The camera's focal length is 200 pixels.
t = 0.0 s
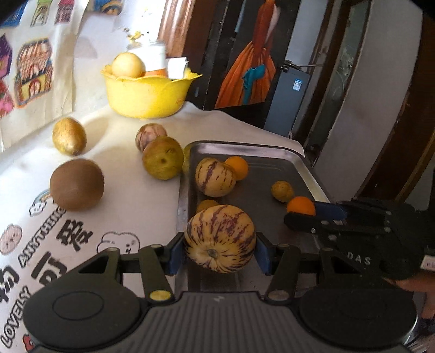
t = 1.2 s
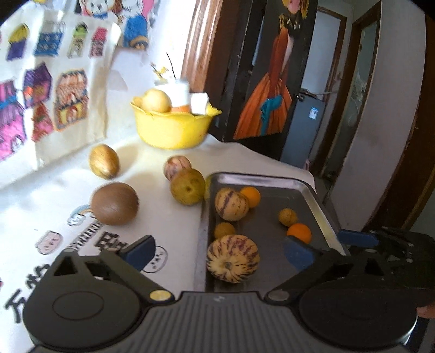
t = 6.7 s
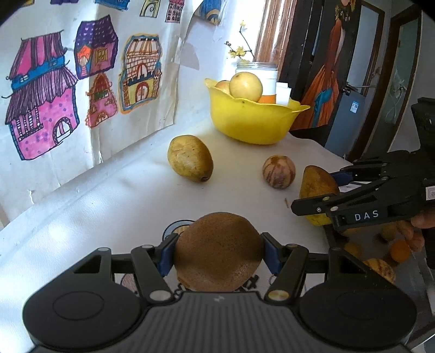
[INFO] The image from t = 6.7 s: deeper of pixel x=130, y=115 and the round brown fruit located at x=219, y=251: pixel x=130, y=115
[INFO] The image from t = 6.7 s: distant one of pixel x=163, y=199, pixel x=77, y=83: pixel x=163, y=199
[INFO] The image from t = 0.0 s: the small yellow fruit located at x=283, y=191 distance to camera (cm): 23.8
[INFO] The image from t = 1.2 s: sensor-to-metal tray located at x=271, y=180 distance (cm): 37.4
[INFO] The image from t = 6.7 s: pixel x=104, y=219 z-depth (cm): 18.4
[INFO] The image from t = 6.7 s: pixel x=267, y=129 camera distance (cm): 34.0
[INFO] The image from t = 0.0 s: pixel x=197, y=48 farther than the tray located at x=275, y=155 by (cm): 16.4
